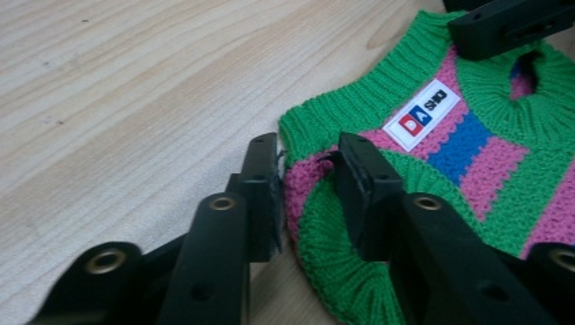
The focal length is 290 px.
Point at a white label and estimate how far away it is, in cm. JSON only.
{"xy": [419, 115], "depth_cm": 11.1}
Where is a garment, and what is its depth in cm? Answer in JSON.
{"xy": [491, 160], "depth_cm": 10.7}
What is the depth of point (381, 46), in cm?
14.7
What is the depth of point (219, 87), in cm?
12.6
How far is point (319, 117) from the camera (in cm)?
10.9
